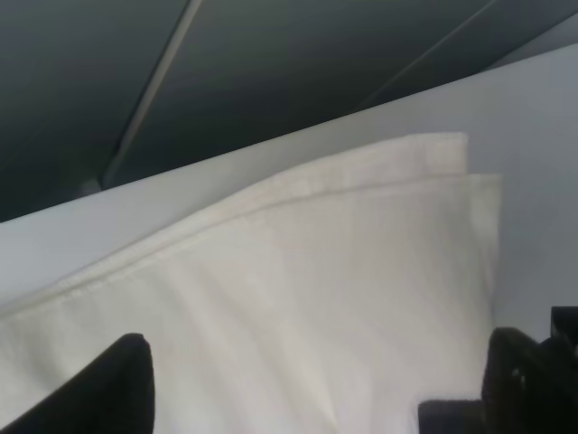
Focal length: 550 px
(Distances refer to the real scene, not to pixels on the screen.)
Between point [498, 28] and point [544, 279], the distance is 394mm.
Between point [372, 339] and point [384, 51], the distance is 417mm.
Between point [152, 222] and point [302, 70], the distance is 368mm.
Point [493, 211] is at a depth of 529mm.
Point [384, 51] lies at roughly 707mm from the camera.
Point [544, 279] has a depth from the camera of 541mm.
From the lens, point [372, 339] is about 429mm away.
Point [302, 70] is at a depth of 673mm.
